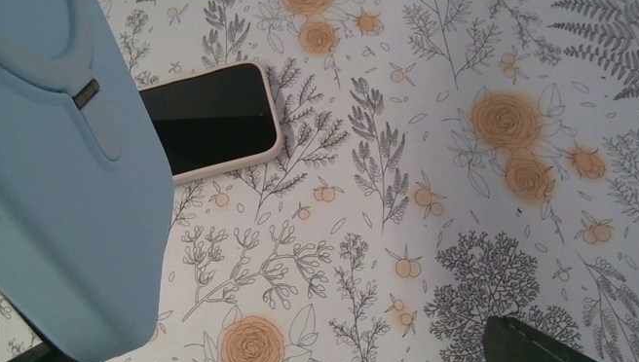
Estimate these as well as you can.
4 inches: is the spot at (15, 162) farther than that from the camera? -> No.
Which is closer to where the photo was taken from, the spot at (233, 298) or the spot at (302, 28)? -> The spot at (233, 298).
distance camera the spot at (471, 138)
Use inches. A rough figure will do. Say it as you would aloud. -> Eleven inches.
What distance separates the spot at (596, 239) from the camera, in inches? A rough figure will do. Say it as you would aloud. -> Ten inches.
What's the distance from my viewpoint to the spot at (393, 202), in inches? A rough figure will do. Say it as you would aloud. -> Eleven inches.
